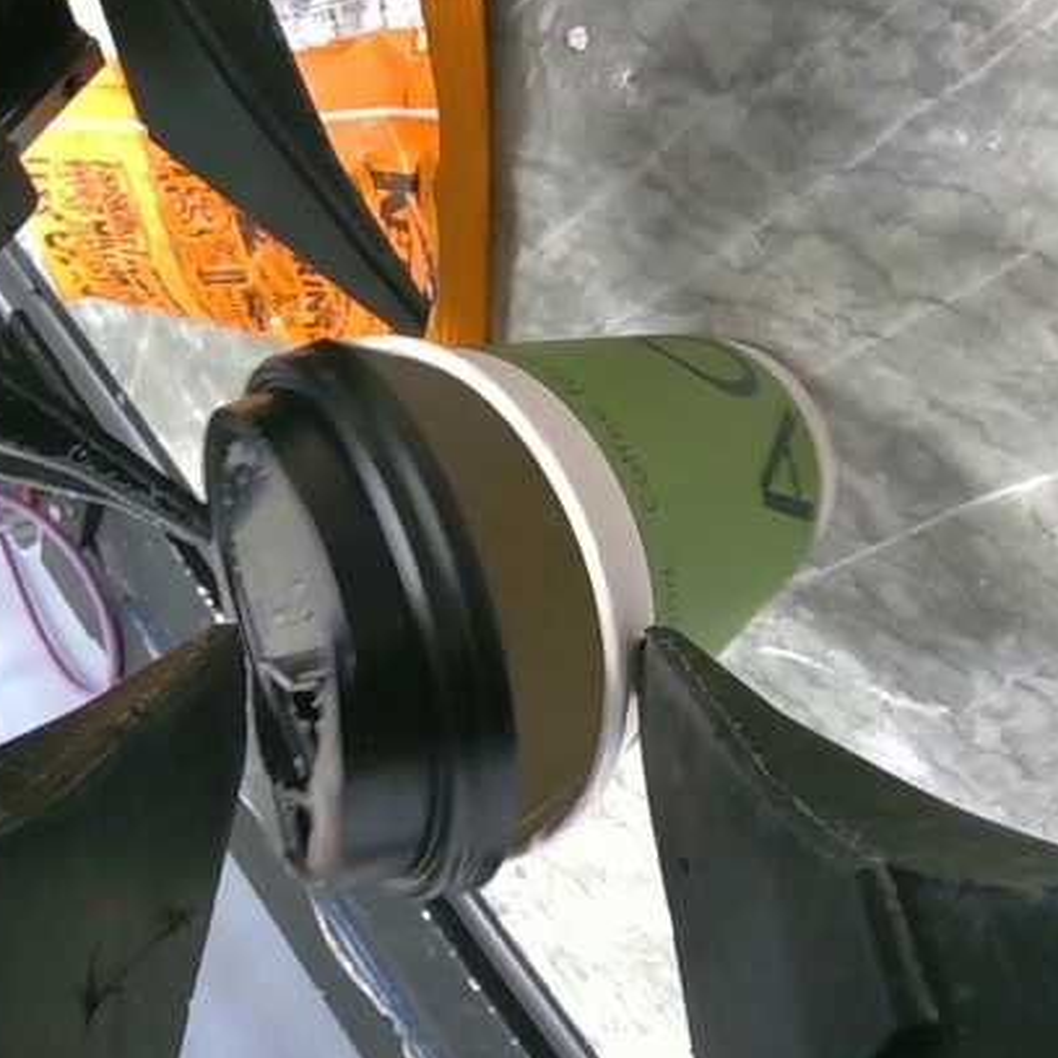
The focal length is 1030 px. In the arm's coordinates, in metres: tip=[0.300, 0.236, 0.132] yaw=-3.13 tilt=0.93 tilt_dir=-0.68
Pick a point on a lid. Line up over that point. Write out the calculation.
Lid: at (360, 596)
Spot straight below the gripper: (442, 646)
Gap right in the picture ≈ 0.001 m
Gap up in the picture ≈ 0.013 m
Picture right, in the arm's axes = (cos(yaw), sin(yaw)) = (cos(-3.13), sin(-3.13)) = (-1.000, -0.012)
Picture up, in the arm's axes = (-sin(yaw), cos(yaw)) = (0.012, -1.000)
Move = gap right · picture right + gap up · picture up = 0.001 · (-1.000, -0.012) + 0.013 · (0.012, -1.000) = (-0.001, -0.013) m
New position = tip + move = (0.300, 0.236) + (-0.001, -0.013) = (0.299, 0.223) m
Length of the move = √((-0.001)² + (-0.013)²) = 0.013 m
Already lined up (within 0.02 m)? 0.013 < 0.02, so yes
